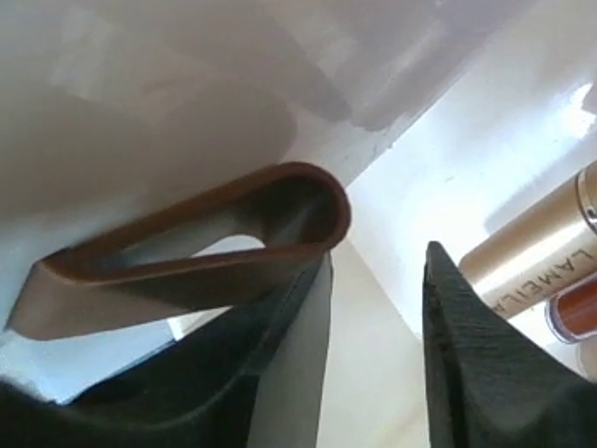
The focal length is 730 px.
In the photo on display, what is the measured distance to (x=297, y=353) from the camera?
4.13 inches

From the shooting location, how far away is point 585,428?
0.032 m

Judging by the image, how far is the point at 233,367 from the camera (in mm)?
85

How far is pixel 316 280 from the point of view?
0.121m

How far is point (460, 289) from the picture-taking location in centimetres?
11.1

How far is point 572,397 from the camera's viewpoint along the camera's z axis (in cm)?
3.3

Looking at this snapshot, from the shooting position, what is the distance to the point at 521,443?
0.043 metres
